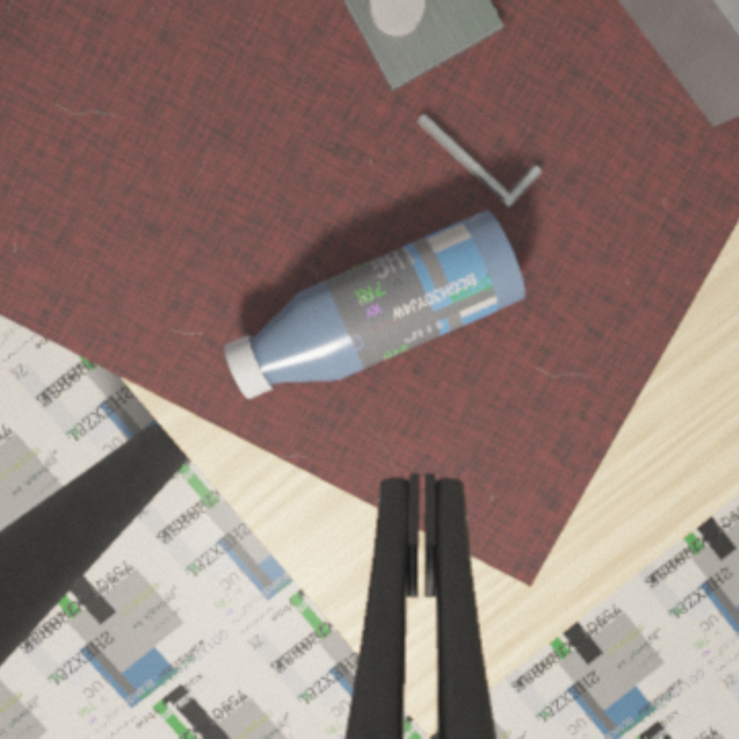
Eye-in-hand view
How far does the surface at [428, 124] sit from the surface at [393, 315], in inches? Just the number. 4.3
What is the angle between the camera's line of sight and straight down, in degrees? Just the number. 6
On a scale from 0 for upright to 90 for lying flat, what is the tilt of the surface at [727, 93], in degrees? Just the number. 0
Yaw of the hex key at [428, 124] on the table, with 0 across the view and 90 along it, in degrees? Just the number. 41
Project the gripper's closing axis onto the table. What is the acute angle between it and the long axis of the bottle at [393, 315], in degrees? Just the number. 24
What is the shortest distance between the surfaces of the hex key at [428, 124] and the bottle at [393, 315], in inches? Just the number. 0.6
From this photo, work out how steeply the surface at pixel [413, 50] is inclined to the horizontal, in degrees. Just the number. 0
